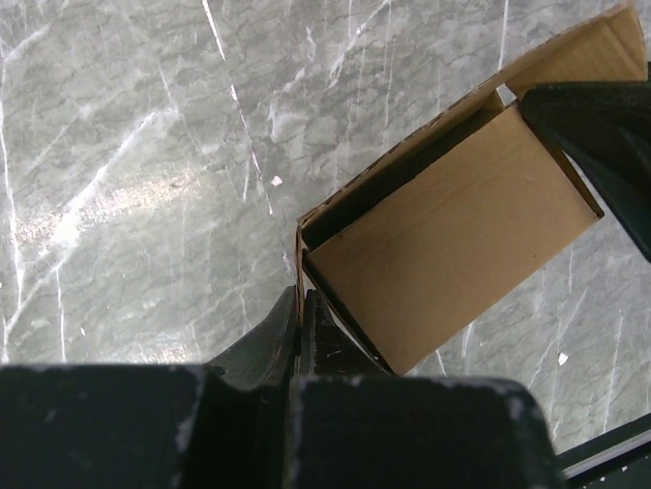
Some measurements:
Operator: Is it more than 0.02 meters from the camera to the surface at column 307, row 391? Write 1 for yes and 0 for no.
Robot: 1
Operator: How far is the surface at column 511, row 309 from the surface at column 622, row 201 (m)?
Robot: 0.160 meters
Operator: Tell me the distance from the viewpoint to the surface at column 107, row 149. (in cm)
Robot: 22.7 centimeters
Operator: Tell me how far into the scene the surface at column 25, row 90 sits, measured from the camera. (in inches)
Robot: 8.5 inches
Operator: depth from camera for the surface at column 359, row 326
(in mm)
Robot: 156 millimeters
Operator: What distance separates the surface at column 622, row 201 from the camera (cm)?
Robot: 14.1 centimeters
